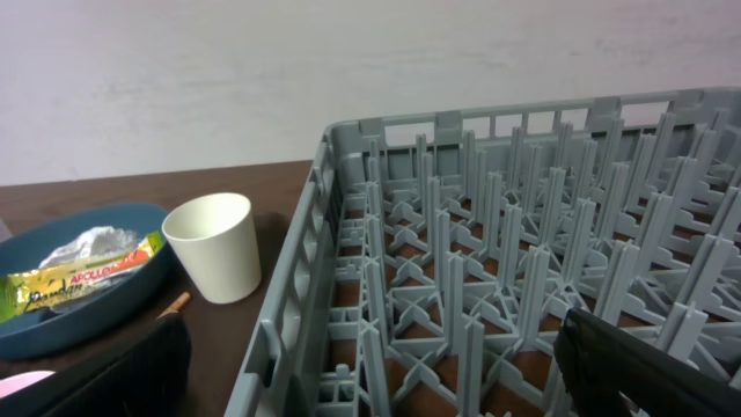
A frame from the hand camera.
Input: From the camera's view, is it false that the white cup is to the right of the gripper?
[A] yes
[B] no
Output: [A] yes
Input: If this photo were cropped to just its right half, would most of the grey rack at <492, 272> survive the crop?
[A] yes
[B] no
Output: [A] yes
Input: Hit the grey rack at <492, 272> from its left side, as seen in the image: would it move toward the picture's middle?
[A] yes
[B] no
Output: [B] no
